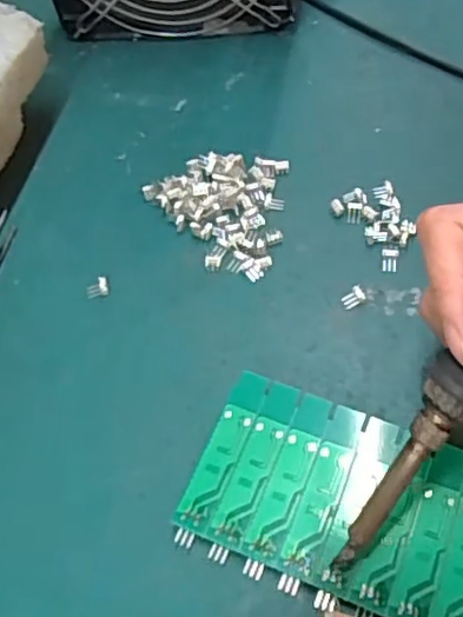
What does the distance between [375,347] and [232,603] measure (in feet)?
0.377

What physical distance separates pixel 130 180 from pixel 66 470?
0.155 m

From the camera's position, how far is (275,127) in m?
0.385

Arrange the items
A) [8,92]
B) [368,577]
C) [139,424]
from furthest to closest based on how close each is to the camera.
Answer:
[8,92] > [139,424] > [368,577]

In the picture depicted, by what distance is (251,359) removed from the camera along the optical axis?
1.039 ft

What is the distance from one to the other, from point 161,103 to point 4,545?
0.246 m

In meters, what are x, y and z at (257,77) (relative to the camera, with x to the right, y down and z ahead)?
(0.016, -0.144, 0.411)

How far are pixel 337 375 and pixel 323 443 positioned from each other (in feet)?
0.119

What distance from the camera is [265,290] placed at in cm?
33.5

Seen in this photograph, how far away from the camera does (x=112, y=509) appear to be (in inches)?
11.44

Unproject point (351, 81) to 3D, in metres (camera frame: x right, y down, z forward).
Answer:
(0.073, -0.138, 0.399)

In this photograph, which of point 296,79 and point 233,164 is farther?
point 296,79

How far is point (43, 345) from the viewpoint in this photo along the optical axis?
0.332m

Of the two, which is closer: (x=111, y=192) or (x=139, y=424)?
(x=139, y=424)

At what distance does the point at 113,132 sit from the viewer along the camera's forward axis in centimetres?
40.2

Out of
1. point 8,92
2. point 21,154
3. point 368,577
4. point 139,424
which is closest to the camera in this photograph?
point 368,577

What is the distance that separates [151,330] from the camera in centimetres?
33.0

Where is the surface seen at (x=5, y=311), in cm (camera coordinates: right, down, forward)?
(-10.4, -0.1, 34.4)

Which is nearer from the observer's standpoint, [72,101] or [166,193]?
[166,193]

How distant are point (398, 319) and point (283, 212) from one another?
8.4 cm

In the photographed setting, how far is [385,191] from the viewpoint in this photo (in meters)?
0.351

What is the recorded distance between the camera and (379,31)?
425mm

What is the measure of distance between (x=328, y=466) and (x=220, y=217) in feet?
0.454
